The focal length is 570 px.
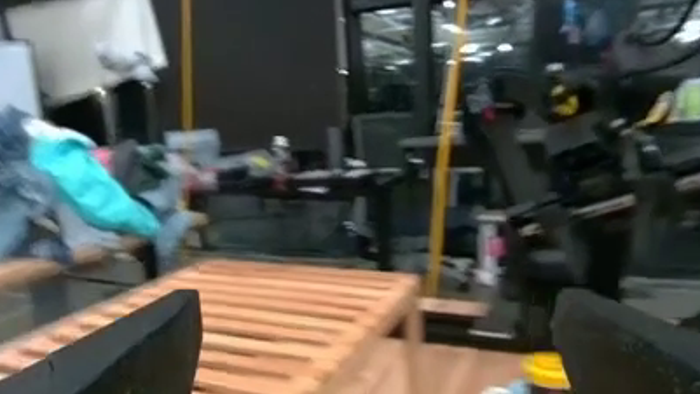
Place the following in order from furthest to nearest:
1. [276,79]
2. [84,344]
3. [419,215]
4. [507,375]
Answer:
[276,79] > [419,215] > [507,375] > [84,344]

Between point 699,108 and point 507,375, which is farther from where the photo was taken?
point 699,108

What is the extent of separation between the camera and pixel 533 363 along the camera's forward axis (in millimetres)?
470

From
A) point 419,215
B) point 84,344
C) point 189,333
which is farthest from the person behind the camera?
point 419,215

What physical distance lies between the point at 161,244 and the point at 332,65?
2.106 m

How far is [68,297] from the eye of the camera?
62.65 inches

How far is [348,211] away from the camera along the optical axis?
3385 millimetres

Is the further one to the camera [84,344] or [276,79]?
[276,79]

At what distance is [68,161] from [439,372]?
3.430 ft

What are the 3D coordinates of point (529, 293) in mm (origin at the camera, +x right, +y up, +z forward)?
(228, -124, 732)

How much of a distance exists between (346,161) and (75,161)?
4.342 feet

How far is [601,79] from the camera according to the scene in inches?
22.12

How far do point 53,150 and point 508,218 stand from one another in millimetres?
1150

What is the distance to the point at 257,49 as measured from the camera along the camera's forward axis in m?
3.398

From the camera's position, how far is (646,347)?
0.081 meters

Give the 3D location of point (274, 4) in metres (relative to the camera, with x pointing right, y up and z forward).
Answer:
(-0.449, 1.137, 3.360)

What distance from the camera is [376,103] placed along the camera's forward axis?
3.443 m

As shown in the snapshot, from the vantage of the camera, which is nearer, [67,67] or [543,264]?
[543,264]

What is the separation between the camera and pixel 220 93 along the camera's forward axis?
3.444 metres

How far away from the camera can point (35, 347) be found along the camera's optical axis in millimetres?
407

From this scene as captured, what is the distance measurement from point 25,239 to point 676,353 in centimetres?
139.1

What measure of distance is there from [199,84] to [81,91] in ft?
3.073

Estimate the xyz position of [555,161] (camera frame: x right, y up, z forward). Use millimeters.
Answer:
(192, 33, 543)
